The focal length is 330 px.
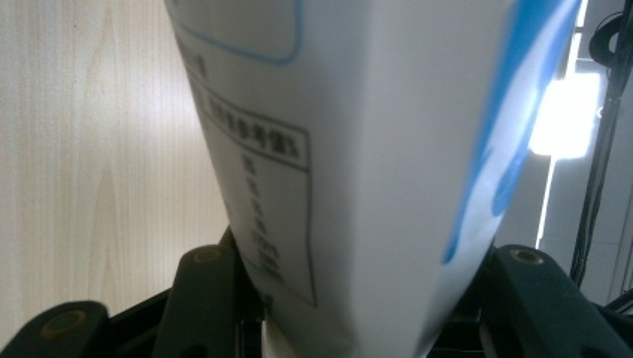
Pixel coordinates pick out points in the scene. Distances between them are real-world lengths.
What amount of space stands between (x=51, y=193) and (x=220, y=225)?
22.4cm

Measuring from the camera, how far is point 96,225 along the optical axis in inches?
6.79

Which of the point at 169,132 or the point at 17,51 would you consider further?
the point at 169,132

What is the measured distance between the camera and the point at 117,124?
7.25 inches

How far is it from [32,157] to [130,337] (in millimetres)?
114

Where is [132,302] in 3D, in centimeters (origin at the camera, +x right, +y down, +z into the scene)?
(-11.9, 8.0, 20.8)

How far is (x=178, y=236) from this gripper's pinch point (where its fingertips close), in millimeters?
200

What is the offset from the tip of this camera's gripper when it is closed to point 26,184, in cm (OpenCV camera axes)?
(-12.7, -0.4, 1.9)

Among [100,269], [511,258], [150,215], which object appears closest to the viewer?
[511,258]

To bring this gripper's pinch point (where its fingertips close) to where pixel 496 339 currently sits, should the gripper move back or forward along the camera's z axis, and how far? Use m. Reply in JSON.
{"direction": "back", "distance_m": 0.046}

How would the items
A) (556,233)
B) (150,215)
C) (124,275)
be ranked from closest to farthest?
1. (124,275)
2. (150,215)
3. (556,233)

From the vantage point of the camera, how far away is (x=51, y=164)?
14.3cm

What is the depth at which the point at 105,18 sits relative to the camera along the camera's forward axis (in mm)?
171

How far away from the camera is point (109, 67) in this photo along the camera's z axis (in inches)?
6.95

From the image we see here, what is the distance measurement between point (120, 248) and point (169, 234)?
5.8 centimetres

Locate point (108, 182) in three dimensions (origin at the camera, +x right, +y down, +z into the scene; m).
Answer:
(-0.116, 0.002, 0.180)

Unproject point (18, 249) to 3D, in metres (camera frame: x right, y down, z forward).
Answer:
(-0.120, 0.029, 0.130)

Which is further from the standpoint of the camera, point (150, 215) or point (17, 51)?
point (150, 215)

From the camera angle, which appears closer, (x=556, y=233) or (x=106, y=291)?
(x=106, y=291)

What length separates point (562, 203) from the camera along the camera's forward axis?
1.745m

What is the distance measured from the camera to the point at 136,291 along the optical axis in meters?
0.212

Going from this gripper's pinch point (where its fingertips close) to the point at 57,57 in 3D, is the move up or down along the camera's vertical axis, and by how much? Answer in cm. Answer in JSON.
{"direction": "up", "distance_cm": 6.1}

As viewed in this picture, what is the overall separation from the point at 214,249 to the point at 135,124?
0.162 m

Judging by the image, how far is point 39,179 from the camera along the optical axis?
0.137 m

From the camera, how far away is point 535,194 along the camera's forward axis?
1748 mm

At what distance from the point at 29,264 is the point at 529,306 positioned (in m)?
0.177

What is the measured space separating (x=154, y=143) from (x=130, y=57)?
0.058 meters
